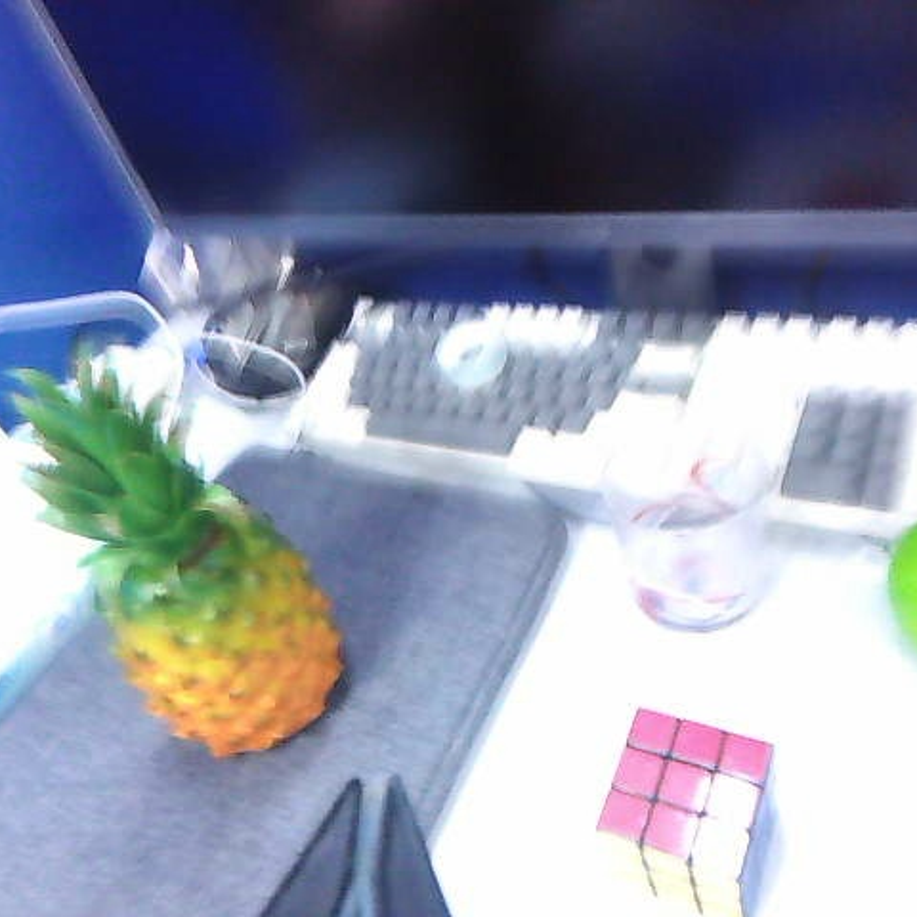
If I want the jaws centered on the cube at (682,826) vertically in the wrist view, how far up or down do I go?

Estimate: 21.7 cm down.

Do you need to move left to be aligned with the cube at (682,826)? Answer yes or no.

no

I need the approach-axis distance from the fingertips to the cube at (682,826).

Around 15.2 cm forward.

